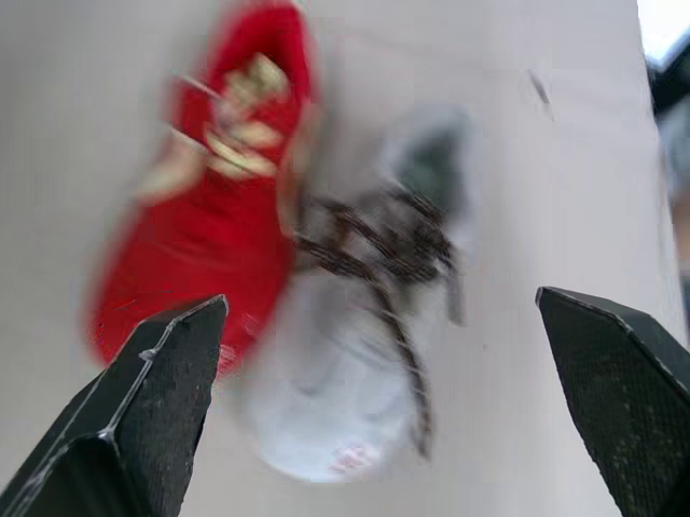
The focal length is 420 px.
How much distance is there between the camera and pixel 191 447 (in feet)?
0.262

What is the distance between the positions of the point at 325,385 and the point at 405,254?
0.062 meters

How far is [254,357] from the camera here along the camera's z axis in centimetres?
16.9

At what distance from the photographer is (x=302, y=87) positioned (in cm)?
20.5

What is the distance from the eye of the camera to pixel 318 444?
0.159 m

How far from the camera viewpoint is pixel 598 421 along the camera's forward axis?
0.255 ft

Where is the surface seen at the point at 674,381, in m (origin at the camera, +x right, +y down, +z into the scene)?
(0.047, 0.017, 0.060)

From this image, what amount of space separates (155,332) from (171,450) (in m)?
0.020

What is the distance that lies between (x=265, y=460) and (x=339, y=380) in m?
0.043

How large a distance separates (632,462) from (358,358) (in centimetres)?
10.6

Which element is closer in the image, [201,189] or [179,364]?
[179,364]

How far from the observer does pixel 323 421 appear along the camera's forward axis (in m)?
0.161

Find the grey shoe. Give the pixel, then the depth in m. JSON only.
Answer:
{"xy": [345, 378], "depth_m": 0.164}

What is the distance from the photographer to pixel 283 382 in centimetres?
16.5

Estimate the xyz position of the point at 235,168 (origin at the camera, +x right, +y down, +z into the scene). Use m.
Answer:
(-0.049, -0.042, 0.189)

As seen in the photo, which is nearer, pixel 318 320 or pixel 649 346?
pixel 649 346

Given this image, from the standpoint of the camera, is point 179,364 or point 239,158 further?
point 239,158

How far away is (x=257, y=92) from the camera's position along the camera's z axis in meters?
0.200
